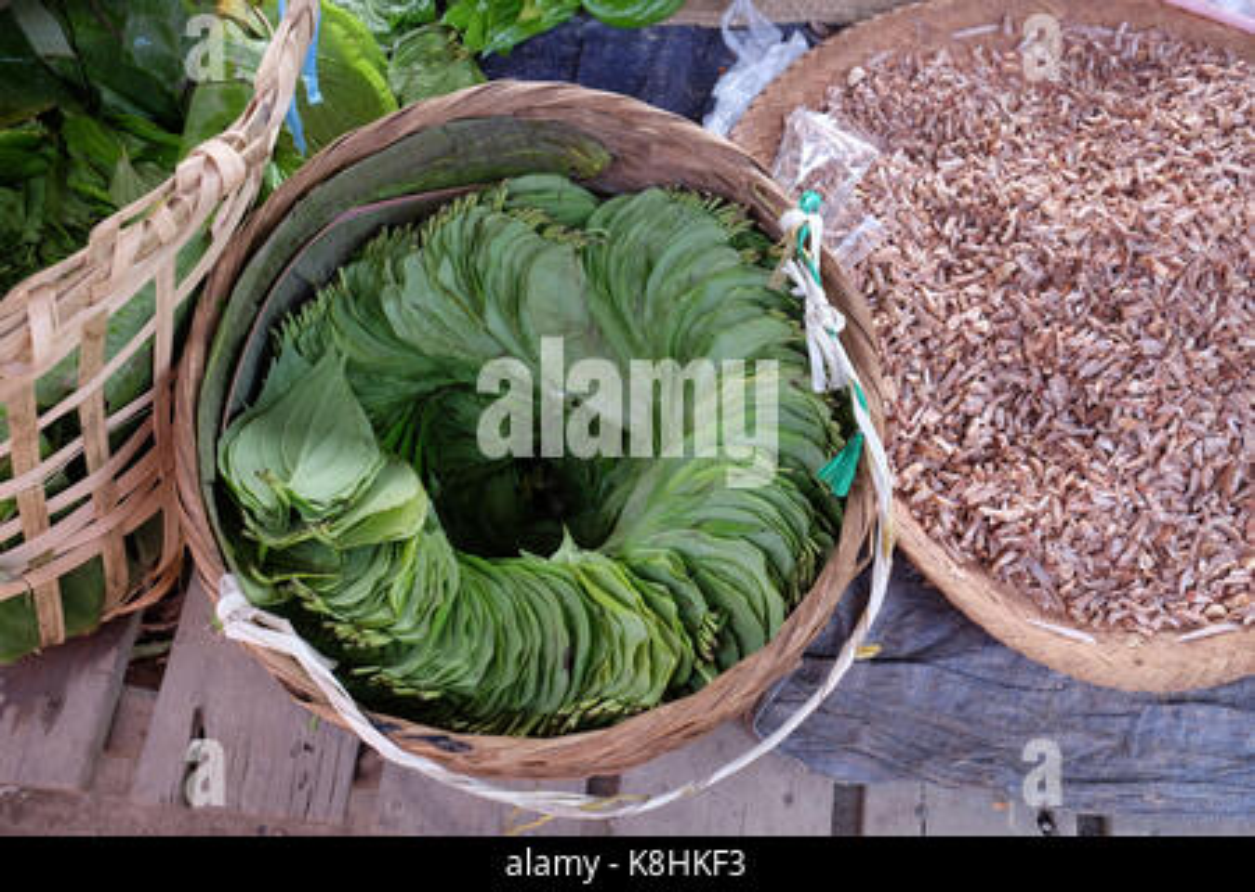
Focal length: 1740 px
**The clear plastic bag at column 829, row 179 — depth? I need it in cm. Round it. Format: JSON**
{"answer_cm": 125}

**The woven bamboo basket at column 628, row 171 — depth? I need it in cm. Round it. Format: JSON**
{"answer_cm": 102}

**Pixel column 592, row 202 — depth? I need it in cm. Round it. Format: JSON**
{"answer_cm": 101}

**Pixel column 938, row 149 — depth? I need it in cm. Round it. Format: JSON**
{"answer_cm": 128}

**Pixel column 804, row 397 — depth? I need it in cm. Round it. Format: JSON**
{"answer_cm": 94}

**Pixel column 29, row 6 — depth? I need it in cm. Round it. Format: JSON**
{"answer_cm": 101}

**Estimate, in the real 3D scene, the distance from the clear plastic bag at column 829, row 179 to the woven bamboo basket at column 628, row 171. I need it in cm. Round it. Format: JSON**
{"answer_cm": 28}

